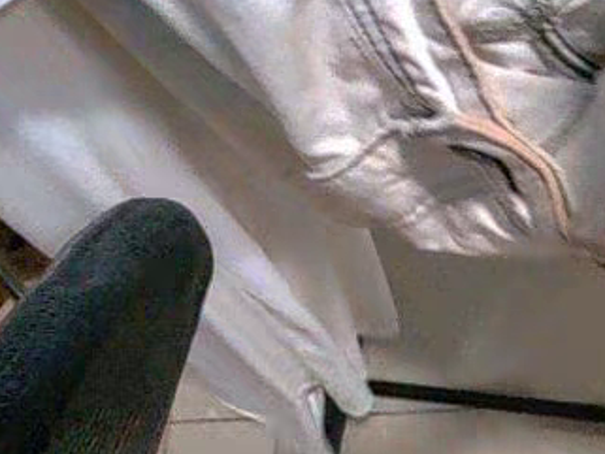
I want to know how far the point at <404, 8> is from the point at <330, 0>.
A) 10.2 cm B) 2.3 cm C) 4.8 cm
B

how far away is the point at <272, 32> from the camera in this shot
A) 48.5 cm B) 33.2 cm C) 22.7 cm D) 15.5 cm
C

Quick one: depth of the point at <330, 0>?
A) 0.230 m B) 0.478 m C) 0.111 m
A

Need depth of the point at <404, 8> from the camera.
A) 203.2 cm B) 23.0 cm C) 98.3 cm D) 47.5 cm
B

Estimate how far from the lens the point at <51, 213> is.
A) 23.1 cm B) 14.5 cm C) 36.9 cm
C

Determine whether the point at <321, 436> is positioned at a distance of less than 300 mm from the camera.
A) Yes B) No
B

